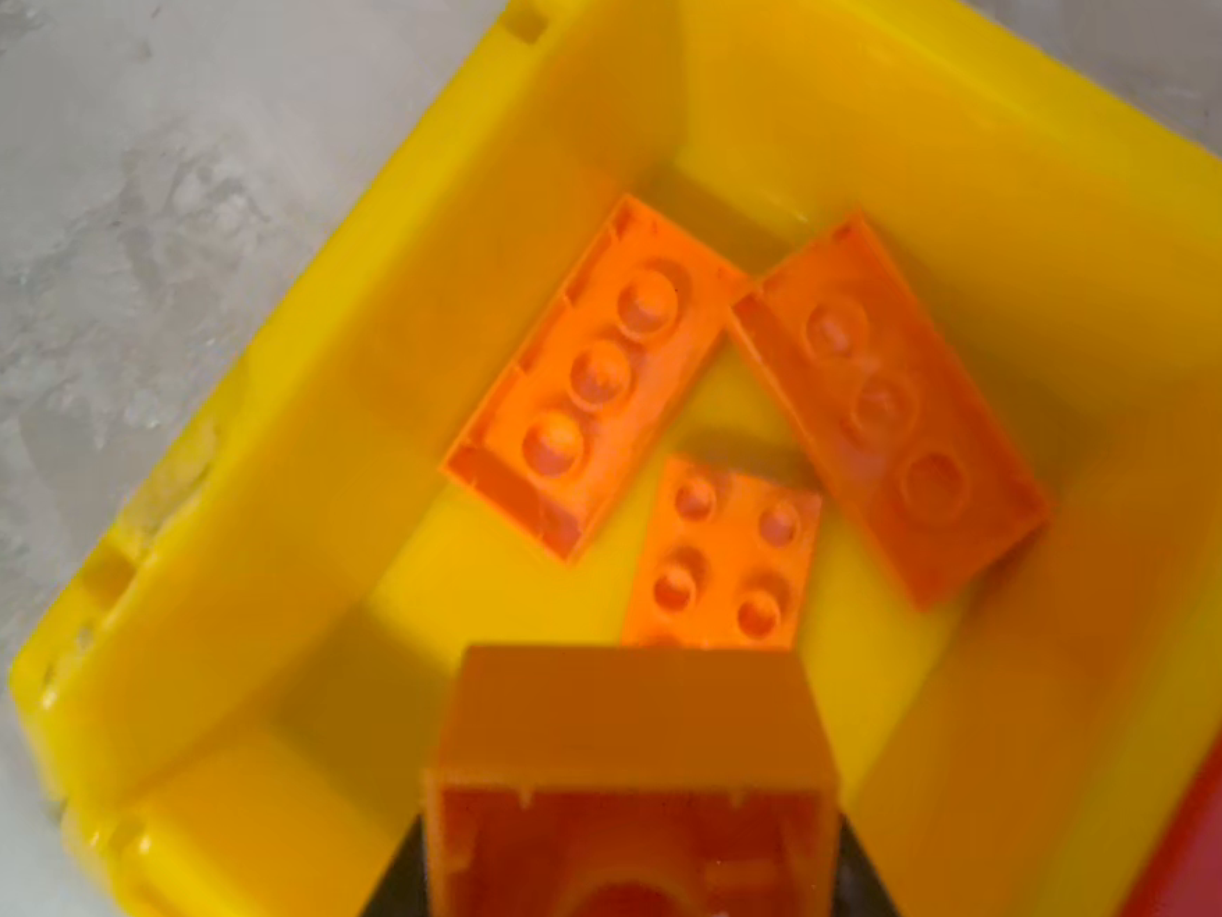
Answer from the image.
* **the orange plate at (903, 440) real width:** 33 mm
* **the orange plate at (903, 440) depth (from camera):** 176 mm
